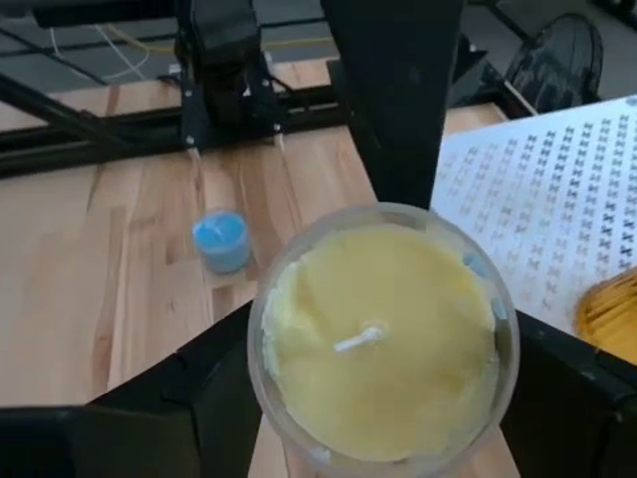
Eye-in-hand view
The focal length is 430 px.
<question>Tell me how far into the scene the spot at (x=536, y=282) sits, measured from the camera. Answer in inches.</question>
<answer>8.6 inches</answer>
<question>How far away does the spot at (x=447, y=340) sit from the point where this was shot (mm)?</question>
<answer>78 millimetres</answer>
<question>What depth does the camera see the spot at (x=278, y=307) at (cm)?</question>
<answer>8.3 centimetres</answer>
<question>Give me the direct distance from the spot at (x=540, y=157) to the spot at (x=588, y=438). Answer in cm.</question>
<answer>26.3 centimetres</answer>
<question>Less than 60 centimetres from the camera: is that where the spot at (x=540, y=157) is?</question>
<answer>yes</answer>
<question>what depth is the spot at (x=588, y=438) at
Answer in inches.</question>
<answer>2.4 inches</answer>
